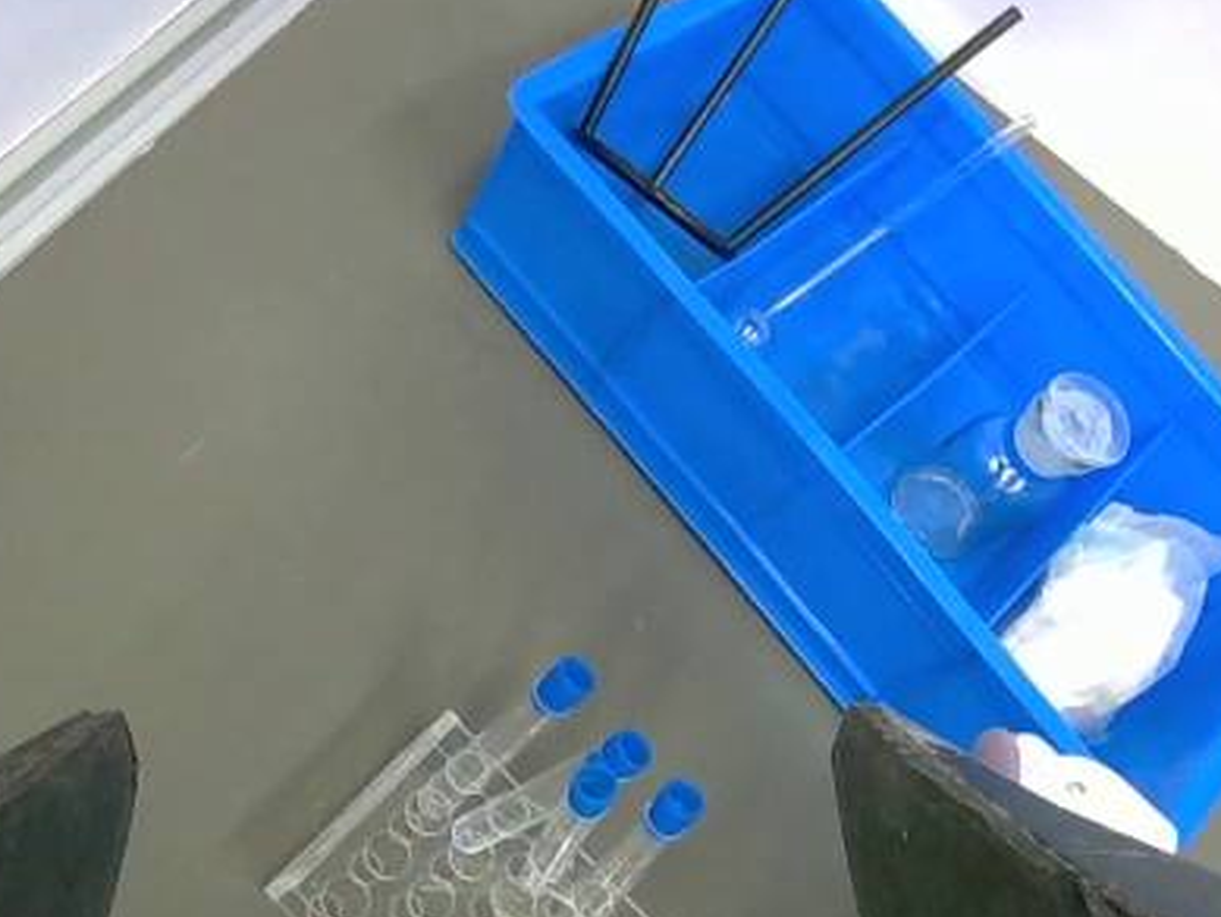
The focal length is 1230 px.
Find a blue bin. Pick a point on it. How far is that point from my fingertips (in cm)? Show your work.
Where the fingertips would meet: at (478, 741), depth: about 14.9 cm
Blue bin: at (773, 441), depth: about 43.1 cm
Forward = object depth - fingertip depth = 43.1 - 14.9 = 28.2 cm
Right of the fingertips: about 10.5 cm
Down from the fingertips: about -6.9 cm
Total distance = sqrt(forward^2 + right^2 + down^2) = sqrt(28.2^2 + 10.5^2 + (-6.9)^2) = 30.9 cm
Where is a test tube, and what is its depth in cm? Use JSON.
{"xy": [506, 814], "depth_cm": 42.0}
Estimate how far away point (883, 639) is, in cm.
44.6
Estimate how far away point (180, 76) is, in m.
0.501
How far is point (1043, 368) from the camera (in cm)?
54.0
